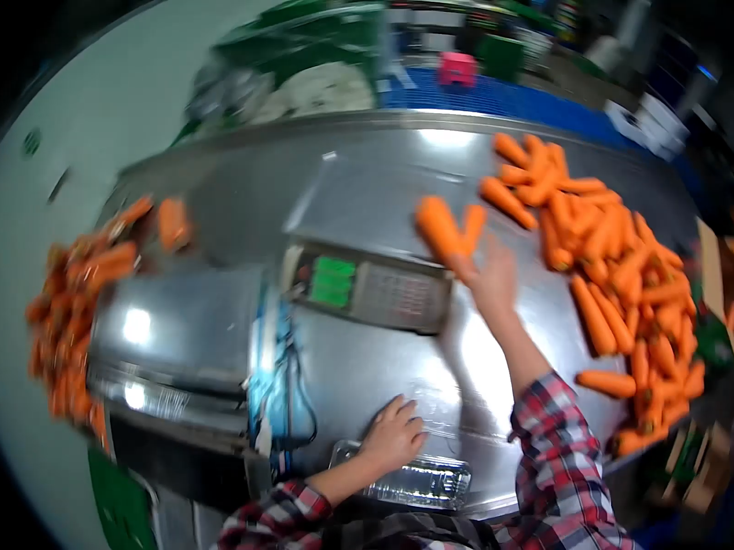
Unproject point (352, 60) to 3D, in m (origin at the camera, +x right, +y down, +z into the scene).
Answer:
(-0.148, -1.504, 1.572)

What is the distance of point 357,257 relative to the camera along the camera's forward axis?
52.1cm

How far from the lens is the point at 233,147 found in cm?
138.7

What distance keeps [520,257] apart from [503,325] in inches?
14.19

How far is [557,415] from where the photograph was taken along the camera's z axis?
247 mm

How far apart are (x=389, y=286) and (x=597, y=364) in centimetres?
51.5

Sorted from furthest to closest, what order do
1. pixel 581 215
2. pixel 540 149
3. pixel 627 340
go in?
pixel 540 149 → pixel 581 215 → pixel 627 340

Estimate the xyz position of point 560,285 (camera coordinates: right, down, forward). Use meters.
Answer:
(0.464, 0.027, 0.565)

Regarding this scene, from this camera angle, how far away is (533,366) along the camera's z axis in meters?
0.31

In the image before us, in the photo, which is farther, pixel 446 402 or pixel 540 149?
pixel 540 149

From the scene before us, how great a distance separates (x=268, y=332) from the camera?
0.43 meters

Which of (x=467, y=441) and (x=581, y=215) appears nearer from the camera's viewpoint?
(x=467, y=441)

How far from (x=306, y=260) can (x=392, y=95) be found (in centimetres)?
185.2

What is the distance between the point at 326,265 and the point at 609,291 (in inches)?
25.81

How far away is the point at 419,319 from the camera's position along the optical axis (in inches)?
20.19

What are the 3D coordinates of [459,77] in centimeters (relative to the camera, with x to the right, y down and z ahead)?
(76.1, -174.4, 193.4)

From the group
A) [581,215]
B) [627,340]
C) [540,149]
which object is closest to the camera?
[627,340]

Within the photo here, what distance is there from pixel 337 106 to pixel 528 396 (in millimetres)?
1743

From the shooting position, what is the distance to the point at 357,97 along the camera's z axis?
5.105ft

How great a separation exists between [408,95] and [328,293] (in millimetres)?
2100

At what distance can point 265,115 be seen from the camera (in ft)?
4.85

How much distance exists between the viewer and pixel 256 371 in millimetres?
369
